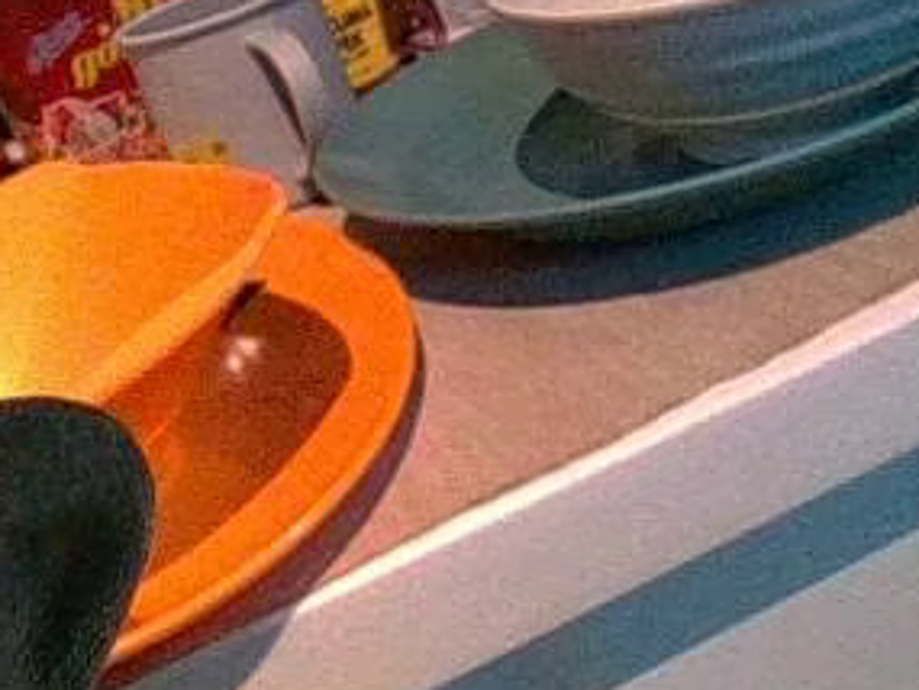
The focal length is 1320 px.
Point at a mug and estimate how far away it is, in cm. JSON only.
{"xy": [237, 62], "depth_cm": 46.3}
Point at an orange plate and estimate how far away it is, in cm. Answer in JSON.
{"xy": [291, 411], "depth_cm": 31.5}
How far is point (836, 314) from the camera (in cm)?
29.8
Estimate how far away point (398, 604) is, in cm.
27.3
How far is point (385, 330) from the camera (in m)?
0.33
